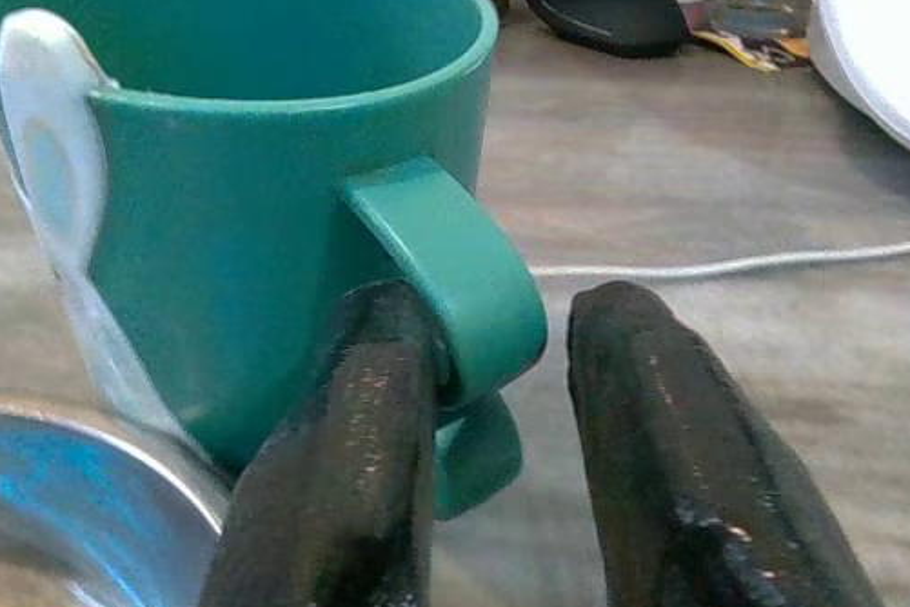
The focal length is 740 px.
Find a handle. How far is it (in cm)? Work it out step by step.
Pixel: (447, 246)
Edges: (403, 165), (507, 381)
Size in pixels = √((507 − 403)² + (381 − 165)²) = 240 px
True size ≈ 3.6 cm
Depth = focal length × true size ÷ size in pixels = 740 × 3.6 ÷ 240 = 11.1 cm
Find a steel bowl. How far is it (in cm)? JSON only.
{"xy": [64, 526], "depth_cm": 13.0}
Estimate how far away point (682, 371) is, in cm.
7.3
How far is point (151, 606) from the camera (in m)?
0.12
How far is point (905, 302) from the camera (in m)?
0.23
